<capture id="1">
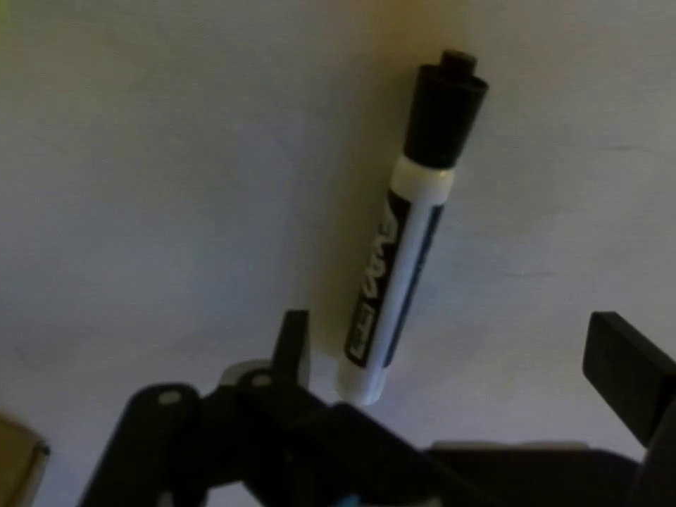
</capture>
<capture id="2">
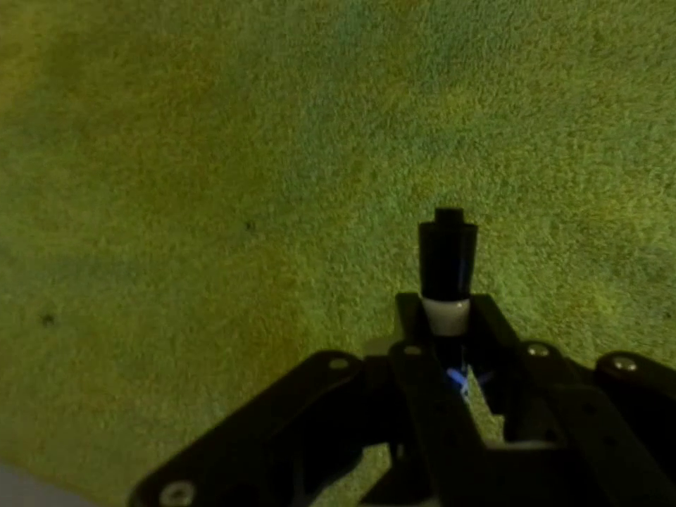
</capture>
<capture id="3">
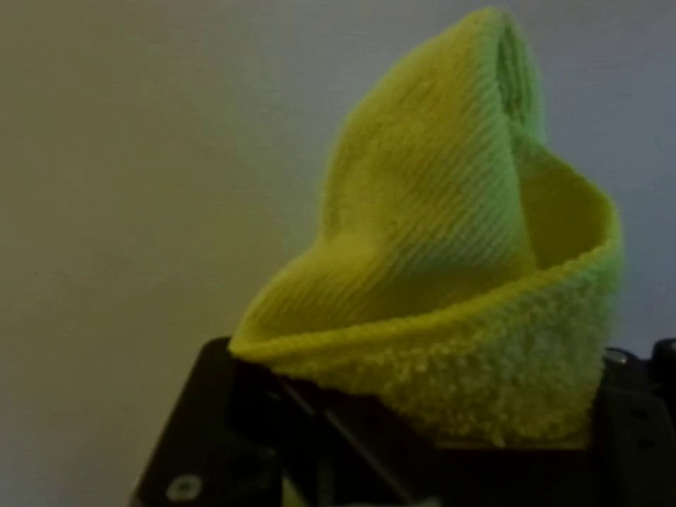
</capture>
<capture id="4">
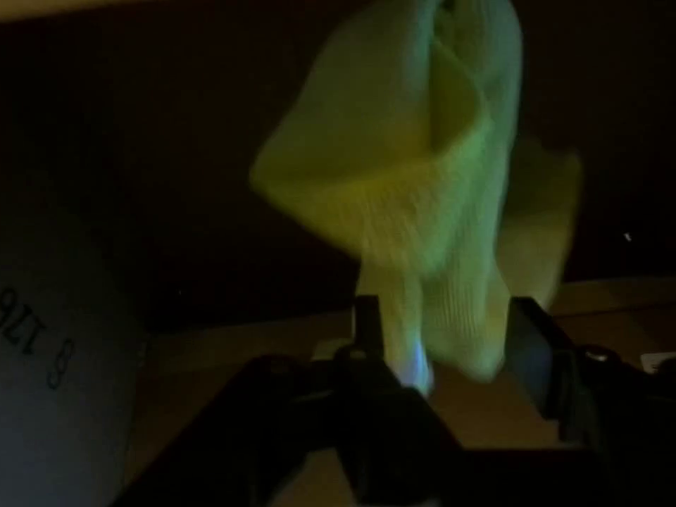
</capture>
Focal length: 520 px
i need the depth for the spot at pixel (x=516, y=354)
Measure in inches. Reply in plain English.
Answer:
The spot at pixel (x=516, y=354) sits 6.5 in from the camera.
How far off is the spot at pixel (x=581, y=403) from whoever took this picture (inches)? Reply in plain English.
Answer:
Looking through the camera, the spot at pixel (x=581, y=403) is about 4.3 in away.
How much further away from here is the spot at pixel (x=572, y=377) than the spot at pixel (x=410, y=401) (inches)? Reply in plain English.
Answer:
The depth of the spot at pixel (x=572, y=377) minus the depth of the spot at pixel (x=410, y=401) comes out to 1.1 in.
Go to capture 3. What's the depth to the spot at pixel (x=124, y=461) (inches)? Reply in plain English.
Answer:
The camera depth at the spot at pixel (x=124, y=461) is 7.6 in.
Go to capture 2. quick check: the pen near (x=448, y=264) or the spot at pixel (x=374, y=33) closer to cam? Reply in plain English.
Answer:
Of the pen near (x=448, y=264) and the spot at pixel (x=374, y=33), nearest the camera position is the pen near (x=448, y=264).
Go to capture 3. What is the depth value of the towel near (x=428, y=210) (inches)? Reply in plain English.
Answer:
The camera sees the towel near (x=428, y=210) at a depth of 4.3 in.
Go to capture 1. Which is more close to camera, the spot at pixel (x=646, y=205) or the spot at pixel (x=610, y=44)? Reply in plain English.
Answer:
Out of the spot at pixel (x=646, y=205) and the spot at pixel (x=610, y=44), closest to the camera is the spot at pixel (x=610, y=44).
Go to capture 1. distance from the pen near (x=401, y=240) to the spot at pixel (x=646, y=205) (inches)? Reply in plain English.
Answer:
The actual distance between the pen near (x=401, y=240) and the spot at pixel (x=646, y=205) is close to 3.2 in.
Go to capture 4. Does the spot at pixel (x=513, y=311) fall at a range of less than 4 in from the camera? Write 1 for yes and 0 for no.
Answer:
0
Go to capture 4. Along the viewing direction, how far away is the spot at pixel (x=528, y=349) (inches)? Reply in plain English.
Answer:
The estimated depth of the spot at pixel (x=528, y=349) from the camera is 6.0 in.
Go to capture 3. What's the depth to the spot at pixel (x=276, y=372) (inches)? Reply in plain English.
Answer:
The spot at pixel (x=276, y=372) has a depth from the camera of 4.5 in.
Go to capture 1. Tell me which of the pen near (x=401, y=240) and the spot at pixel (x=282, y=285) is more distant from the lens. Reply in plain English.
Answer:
As for the pen near (x=401, y=240) and the spot at pixel (x=282, y=285), the farther away is the spot at pixel (x=282, y=285).
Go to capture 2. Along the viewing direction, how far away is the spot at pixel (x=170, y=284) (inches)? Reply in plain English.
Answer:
Relative to the camera, the spot at pixel (x=170, y=284) sits at a depth of 8.9 in.
